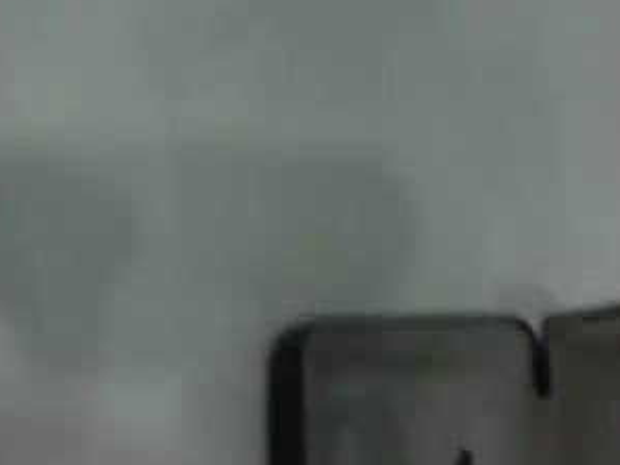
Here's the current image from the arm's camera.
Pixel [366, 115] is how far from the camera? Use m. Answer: 0.294 meters
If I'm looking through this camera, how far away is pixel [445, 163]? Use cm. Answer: 30.4 centimeters
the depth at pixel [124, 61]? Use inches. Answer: 10.4 inches
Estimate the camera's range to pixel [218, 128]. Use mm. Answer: 273 millimeters
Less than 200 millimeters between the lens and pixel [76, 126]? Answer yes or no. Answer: no
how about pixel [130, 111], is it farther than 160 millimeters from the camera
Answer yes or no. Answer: yes
